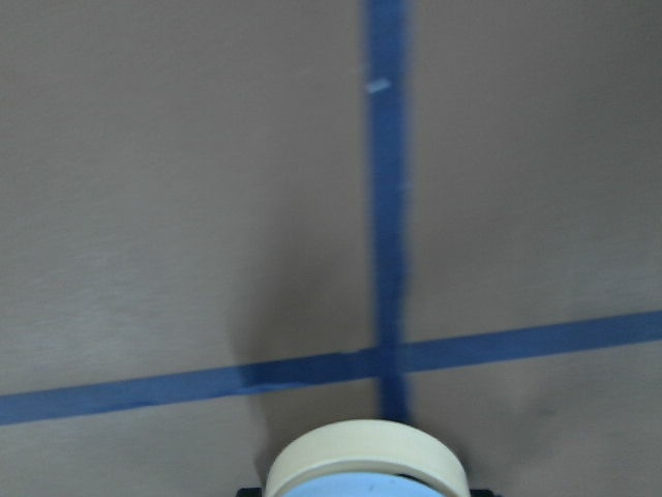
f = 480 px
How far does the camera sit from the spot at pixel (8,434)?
Around 0.156 m.
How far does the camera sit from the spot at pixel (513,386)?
Around 0.161 m.
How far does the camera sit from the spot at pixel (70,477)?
Around 0.163 m.
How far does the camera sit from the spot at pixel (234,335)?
Around 0.149 m.
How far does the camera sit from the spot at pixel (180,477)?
Around 0.168 m.
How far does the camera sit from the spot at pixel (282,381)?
Around 0.156 m.
